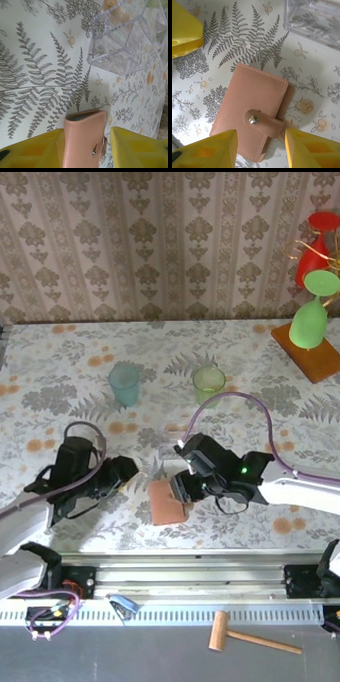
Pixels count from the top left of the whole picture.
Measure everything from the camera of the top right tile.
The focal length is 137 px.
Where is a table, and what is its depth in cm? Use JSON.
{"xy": [251, 42], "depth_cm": 19.0}
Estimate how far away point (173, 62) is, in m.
0.23
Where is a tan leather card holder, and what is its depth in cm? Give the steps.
Position in the image: (248, 101)
Endpoints: (238, 153), (269, 74)
Apparent size = √((269 − 238)² + (153 − 74)²) = 85 px
Real size ≈ 10.2 cm
Distance = focal length × real size / apparent size = 137 × 10.2 / 85 = 16.4 cm
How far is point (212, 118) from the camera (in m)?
0.20
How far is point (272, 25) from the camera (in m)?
0.18
